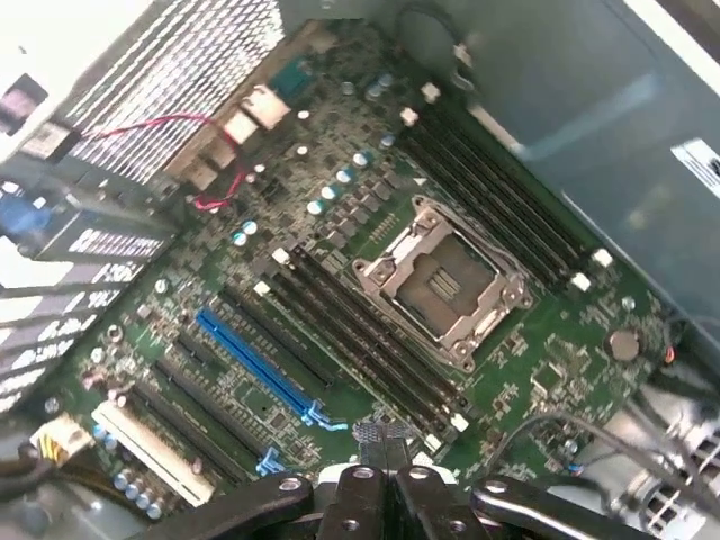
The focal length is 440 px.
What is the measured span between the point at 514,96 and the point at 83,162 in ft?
0.705

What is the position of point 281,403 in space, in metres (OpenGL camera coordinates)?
(-0.049, -0.082, -0.282)

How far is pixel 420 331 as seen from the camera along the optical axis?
0.282 metres

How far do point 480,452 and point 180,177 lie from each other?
25.6 centimetres

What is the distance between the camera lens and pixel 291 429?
28.2 centimetres

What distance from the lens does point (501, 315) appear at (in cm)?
28.2

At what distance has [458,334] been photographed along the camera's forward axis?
28.0 centimetres

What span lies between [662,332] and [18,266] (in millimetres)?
358

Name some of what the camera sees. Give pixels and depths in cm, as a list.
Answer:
- motherboard (564, 338): 29.0 cm

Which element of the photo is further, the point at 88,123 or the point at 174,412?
the point at 174,412

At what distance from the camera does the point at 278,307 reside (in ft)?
0.912

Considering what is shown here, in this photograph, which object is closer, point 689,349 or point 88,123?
point 88,123

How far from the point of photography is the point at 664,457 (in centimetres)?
30.9

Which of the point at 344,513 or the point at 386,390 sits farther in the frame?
the point at 386,390

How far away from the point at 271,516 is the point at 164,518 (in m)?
0.246

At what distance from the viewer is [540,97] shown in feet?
0.743

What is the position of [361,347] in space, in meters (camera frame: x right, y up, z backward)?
(0.002, -0.045, -0.279)

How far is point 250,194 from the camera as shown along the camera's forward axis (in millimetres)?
279
